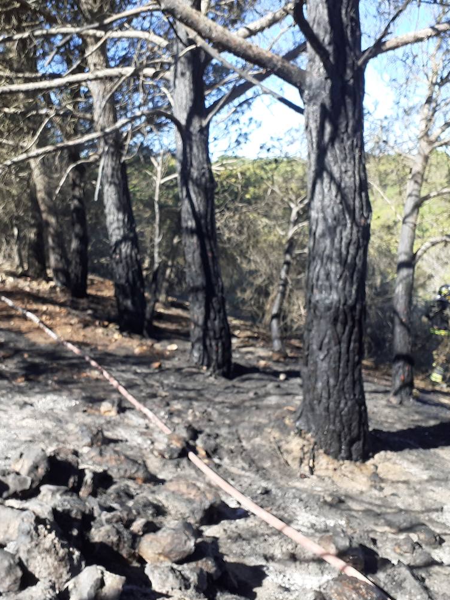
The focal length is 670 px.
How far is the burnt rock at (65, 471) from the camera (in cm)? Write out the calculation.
Edges: (63, 447), (63, 486)
True size ≈ 26.2 cm
Size in the image = 486 − 447 = 39 px
Distance from the camera = focal length × true size ÷ size in the image = 670 × 26.2 ÷ 39 = 450.1 cm
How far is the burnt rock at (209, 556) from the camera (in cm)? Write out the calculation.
Edges: (213, 538), (213, 580)
True size ≈ 24.0 cm
Size in the image = 580 − 538 = 42 px
Distance from the camera = focal length × true size ÷ size in the image = 670 × 24.0 ÷ 42 = 382.9 cm
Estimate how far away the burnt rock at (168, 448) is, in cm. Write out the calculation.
Edges: (153, 450), (187, 450)
True size ≈ 28.1 cm
Size in the image = 187 − 153 = 34 px
Distance from the camera = focal length × true size ÷ size in the image = 670 × 28.1 ÷ 34 = 553.7 cm
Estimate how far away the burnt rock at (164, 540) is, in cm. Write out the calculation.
Edges: (138, 553), (196, 536)
True size ≈ 34.4 cm
Size in the image = √((196 − 138)² + (553 − 536)²) = 60 px
Distance from the camera = focal length × true size ÷ size in the image = 670 × 34.4 ÷ 60 = 384.1 cm
